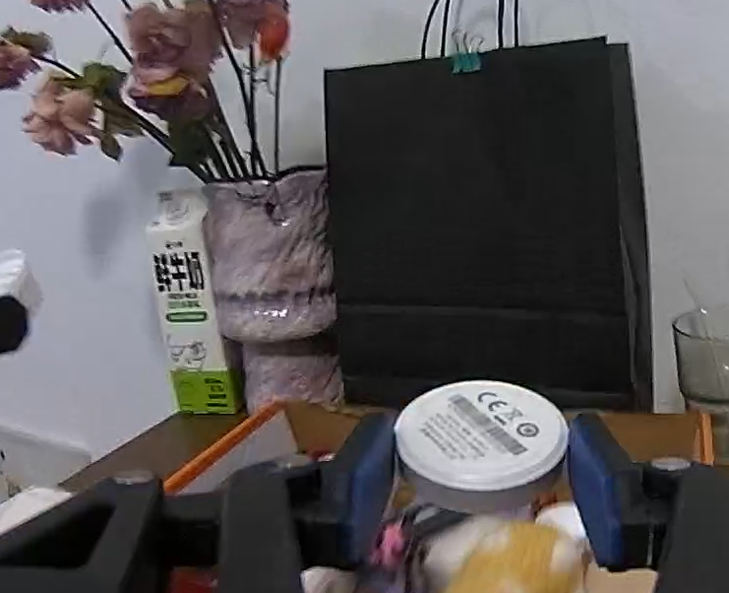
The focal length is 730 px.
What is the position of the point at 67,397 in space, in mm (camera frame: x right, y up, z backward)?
(-453, -154, -1040)

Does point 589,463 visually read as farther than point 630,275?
No

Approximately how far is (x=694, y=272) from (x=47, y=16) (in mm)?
830

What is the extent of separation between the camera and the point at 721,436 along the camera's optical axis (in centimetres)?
48.8

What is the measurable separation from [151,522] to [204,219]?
631 millimetres

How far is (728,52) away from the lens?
19.84 inches

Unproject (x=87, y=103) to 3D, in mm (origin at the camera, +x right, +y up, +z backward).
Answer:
(-247, 162, -594)

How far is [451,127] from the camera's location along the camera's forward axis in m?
0.538

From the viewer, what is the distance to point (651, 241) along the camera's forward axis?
1.901ft

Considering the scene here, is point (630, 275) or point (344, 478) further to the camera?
point (630, 275)

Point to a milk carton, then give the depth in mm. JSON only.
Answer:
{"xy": [192, 301], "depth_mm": 715}

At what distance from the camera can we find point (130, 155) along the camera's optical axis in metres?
0.843

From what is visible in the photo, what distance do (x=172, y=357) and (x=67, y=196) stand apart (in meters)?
0.330

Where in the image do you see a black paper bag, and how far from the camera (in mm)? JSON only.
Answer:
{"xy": [485, 228], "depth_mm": 539}

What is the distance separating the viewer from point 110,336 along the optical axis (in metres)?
0.946

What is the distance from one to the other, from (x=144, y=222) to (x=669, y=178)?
0.598m

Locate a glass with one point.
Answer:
(723,351)

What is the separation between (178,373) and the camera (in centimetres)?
74.4

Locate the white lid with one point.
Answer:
(0,282)

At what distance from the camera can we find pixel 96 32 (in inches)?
32.08

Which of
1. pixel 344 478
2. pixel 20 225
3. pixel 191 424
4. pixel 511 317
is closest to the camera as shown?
pixel 344 478
